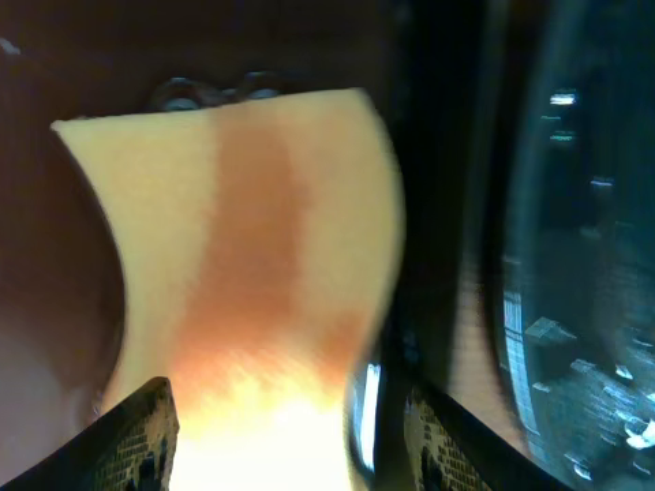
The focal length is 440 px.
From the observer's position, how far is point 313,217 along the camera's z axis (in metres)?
0.118

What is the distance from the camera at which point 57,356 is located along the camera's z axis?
0.370 feet

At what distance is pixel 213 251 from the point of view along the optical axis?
0.113 m

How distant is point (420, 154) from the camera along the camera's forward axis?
0.128 m

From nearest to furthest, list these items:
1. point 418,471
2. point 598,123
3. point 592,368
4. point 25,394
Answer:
point 418,471 < point 25,394 < point 598,123 < point 592,368

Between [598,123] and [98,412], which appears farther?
[598,123]

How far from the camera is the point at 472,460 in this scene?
0.065 metres

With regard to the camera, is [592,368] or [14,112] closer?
[14,112]

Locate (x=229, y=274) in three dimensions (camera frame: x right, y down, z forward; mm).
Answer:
(-26, 8, 114)

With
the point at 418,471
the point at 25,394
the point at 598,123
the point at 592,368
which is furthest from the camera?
the point at 592,368

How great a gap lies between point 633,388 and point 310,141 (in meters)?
0.156

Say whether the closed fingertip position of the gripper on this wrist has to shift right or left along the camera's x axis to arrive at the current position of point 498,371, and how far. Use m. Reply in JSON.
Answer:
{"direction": "right", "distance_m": 0.068}

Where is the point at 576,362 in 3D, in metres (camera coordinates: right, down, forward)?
(0.088, 0.042, 0.165)

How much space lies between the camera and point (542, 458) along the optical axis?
0.158 meters

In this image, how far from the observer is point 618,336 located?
168 mm

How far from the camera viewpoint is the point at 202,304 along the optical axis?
0.372 feet

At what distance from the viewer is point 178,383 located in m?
0.114

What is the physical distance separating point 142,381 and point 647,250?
171mm

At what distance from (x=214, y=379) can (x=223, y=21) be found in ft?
0.303

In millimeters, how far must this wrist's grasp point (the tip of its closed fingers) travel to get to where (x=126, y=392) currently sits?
48

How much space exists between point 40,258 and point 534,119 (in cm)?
14.3

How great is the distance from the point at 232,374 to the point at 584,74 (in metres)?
0.138

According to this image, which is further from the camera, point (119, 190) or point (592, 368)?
point (592, 368)

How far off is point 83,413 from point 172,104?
88 millimetres

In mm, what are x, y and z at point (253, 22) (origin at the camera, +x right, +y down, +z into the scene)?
(-19, -56, 110)

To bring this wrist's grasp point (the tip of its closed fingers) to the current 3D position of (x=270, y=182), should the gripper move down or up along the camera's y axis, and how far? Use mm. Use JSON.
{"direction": "up", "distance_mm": 50}

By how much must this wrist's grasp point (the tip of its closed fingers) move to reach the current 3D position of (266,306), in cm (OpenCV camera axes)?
(-0.8, -1.8, 2.3)
